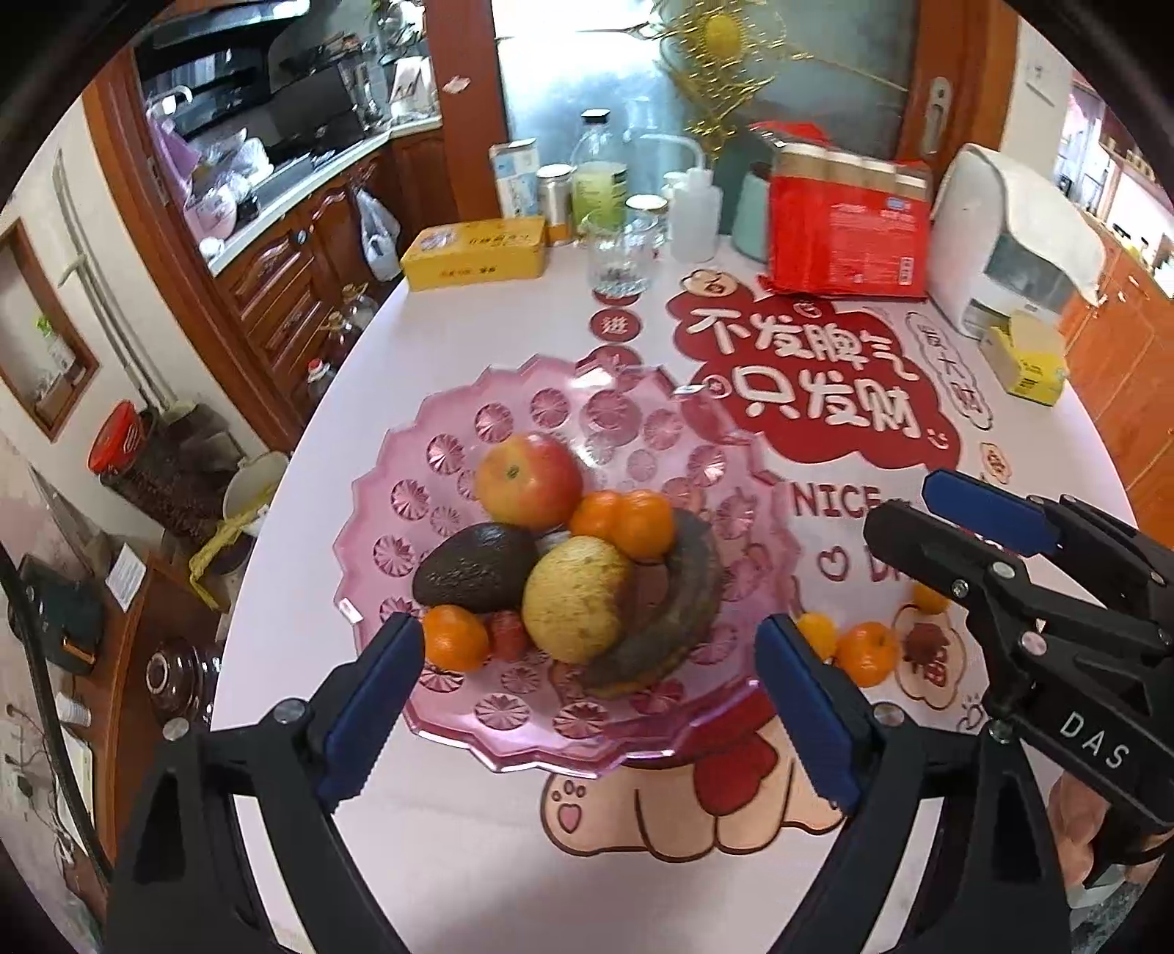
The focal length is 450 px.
If a scanner moves across this frame right to left, which of the red package at (844, 235) or the apple at (529, 481) gets scanned earlier?
=> the red package
Cutting a strip off one side of this photo to lose the small mandarin at (456, 639) but keep the red package at (844, 235), which side should I cut, left or right?
=> left
If someone wrongly assumed the red package at (844, 235) and the avocado at (474, 566) were equally far from the camera, would they overestimate or underestimate how big the red package at (844, 235) is compared with the avocado at (474, 566)?
=> underestimate
